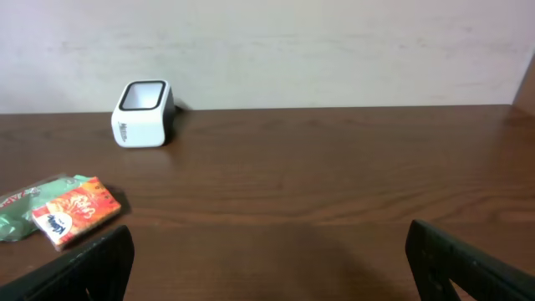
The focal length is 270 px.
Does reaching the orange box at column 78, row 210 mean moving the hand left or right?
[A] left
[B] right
A
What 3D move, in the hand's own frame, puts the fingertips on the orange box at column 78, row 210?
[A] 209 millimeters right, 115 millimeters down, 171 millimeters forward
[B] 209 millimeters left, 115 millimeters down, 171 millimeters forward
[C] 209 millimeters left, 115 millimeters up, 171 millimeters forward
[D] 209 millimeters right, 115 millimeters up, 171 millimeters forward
B
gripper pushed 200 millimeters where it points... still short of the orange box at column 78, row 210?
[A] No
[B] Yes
A
